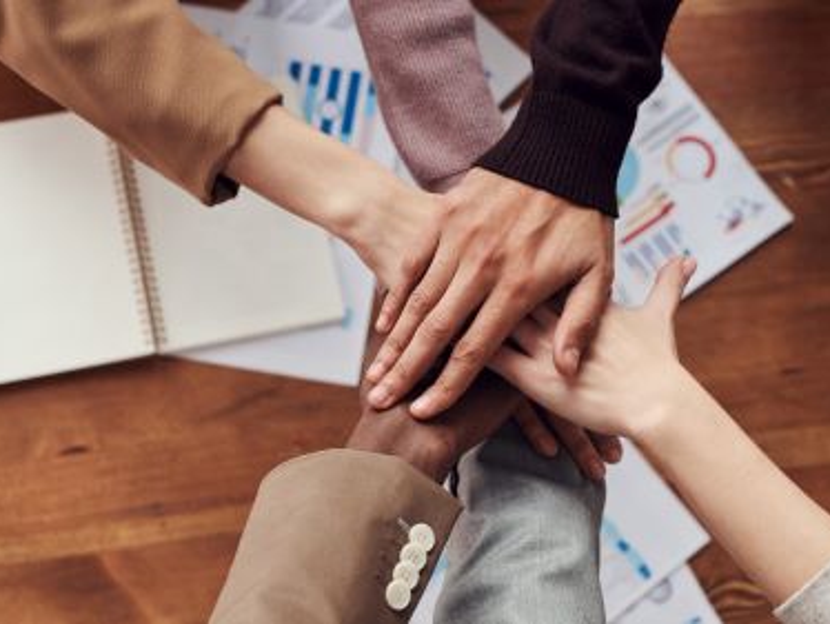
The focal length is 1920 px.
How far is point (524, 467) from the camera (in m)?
1.357
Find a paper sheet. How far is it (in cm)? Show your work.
Location: (340, 123)
Opposite edges: (305, 29), (318, 380)
Span in pixels = sqrt((318 - 305)^2 + (380 - 29)^2) = 351 px
Actual span ≈ 28.0 cm
Depth = focal length * actual span / span in pixels = 1920 * 28.0 / 351 = 153.2 cm
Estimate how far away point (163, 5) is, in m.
1.316
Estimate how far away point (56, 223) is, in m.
1.491
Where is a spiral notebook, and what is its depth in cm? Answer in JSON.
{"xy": [103, 256], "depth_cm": 149.0}
